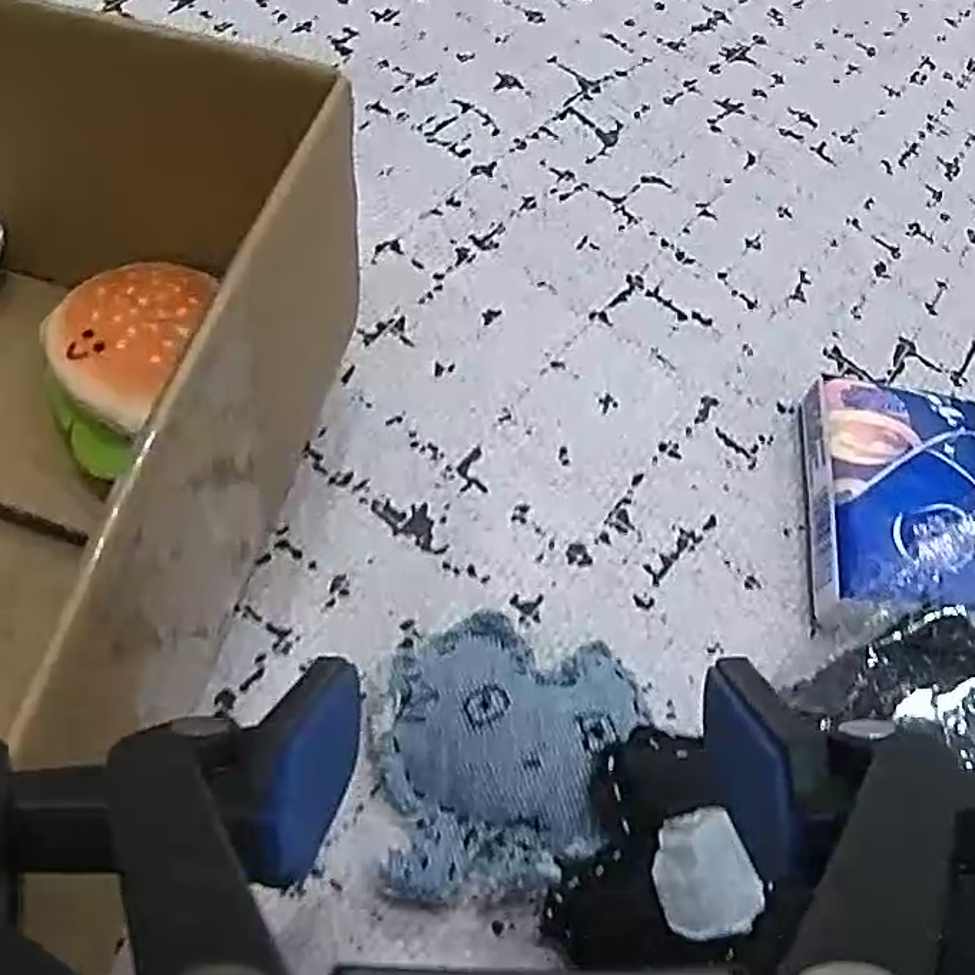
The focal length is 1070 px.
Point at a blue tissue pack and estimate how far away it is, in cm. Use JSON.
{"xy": [908, 521], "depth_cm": 25.8}
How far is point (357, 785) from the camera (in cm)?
22.0
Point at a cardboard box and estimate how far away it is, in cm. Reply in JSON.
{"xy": [216, 128], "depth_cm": 21.8}
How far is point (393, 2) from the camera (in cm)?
37.0
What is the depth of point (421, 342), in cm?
28.7
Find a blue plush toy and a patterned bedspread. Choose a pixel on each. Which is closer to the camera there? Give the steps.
Blue plush toy: at (487, 748), depth ≈ 21.0 cm
Patterned bedspread: at (709, 120), depth ≈ 36.9 cm
Compare the depths: 21.0 < 36.9
Answer: blue plush toy
